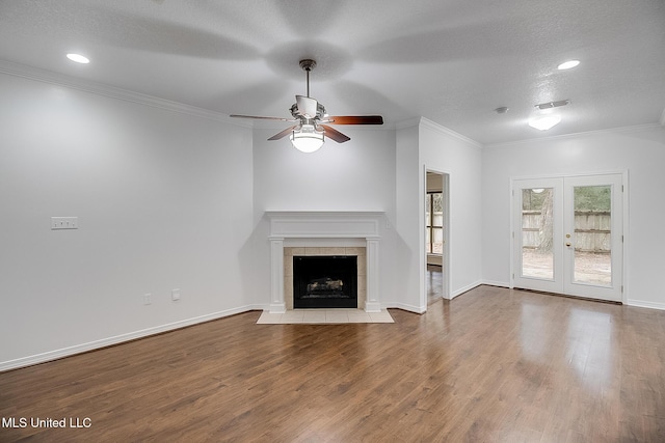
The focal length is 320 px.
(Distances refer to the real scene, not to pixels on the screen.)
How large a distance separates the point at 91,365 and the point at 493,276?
6280 mm

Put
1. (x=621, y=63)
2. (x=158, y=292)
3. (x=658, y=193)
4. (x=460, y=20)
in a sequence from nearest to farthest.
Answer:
(x=460, y=20), (x=621, y=63), (x=158, y=292), (x=658, y=193)

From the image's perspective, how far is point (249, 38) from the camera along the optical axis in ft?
8.02

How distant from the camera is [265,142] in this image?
183 inches

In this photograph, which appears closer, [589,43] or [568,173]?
[589,43]

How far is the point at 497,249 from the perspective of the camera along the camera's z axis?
6168 mm

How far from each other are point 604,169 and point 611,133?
22.1 inches

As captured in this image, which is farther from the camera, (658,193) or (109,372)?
(658,193)

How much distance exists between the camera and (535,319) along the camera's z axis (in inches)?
170

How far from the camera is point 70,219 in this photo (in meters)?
3.22

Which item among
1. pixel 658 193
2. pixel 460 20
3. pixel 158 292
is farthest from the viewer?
pixel 658 193

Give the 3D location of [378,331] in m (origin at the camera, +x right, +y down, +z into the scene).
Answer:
(0.56, 1.33, 3.91)

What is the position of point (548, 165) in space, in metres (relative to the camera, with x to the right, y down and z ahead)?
(3.75, -0.98, 5.62)

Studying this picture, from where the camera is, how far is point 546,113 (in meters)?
4.23

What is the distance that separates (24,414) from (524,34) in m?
4.58

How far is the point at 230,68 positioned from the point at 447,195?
12.6ft

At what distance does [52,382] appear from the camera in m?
2.74

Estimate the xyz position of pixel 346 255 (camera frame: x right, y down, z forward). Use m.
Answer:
(0.21, 0.51, 4.79)

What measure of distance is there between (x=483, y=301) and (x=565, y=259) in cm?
168

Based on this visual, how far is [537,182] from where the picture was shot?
5715 mm

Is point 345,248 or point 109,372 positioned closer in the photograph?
point 109,372

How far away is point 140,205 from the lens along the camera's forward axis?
3.68 meters

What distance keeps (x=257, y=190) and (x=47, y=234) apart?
2.36m
